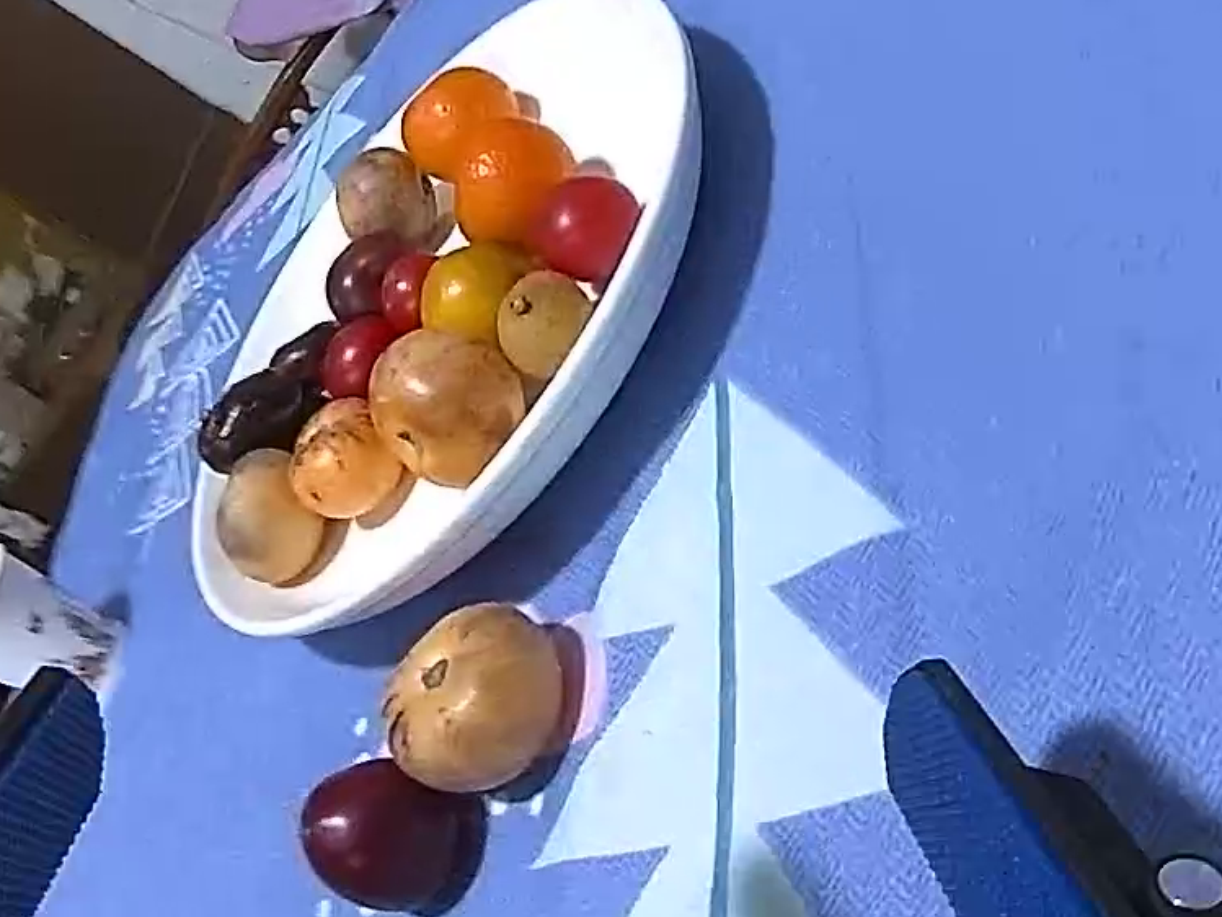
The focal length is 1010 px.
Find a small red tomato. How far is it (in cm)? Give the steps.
Position in the image: (586, 221)
Edges: (563, 273), (606, 176)
Span in the image = √((606 - 563)² + (273 - 176)²) = 106 px
Real span ≈ 3.0 cm
Depth = focal length · real span / span in the image = 1010 · 3.0 / 106 = 28.6 cm
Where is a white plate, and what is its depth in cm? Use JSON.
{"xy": [594, 51], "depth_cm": 34.0}
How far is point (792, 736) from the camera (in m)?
0.180
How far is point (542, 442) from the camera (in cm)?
24.2
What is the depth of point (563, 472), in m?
0.277
